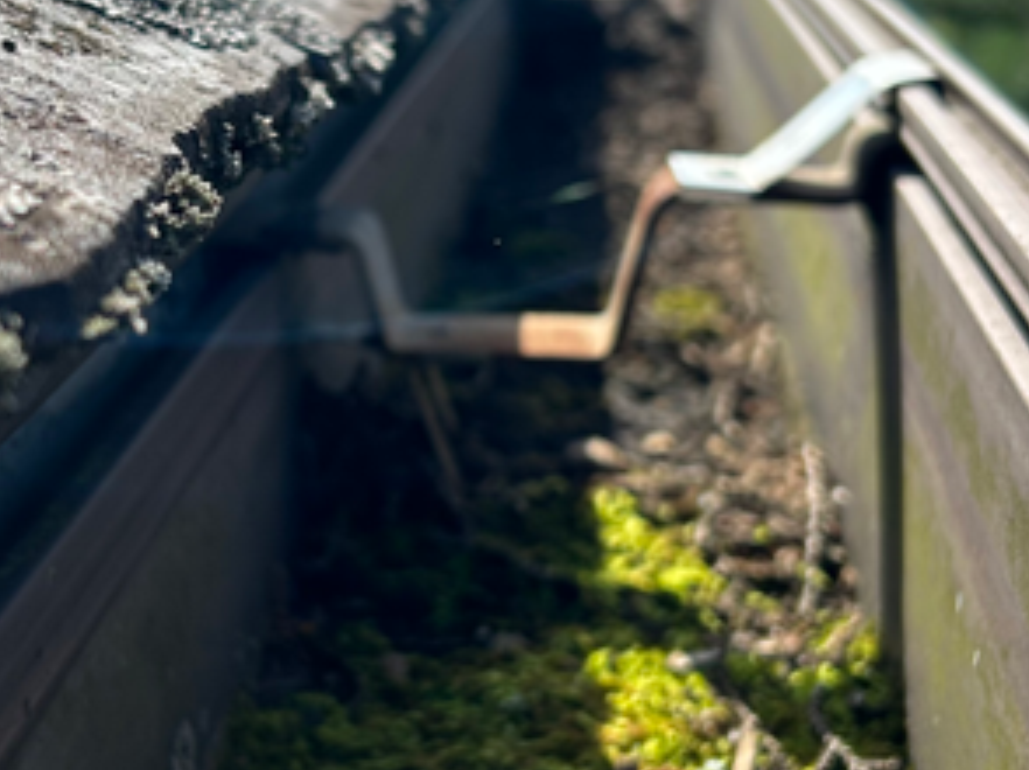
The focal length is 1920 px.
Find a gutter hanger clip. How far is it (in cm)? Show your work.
Pixel: (670, 183)
Opposite edges: (376, 330), (936, 78)
Size in the image = √((936 - 376)² + (330 - 78)²) = 614 px
True size ≈ 11.2 cm
Distance from the camera = focal length × true size / size in the image = 1920 × 11.2 / 614 = 35.0 cm
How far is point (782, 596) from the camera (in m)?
0.354
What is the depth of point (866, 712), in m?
0.315
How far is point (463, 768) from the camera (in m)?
0.304
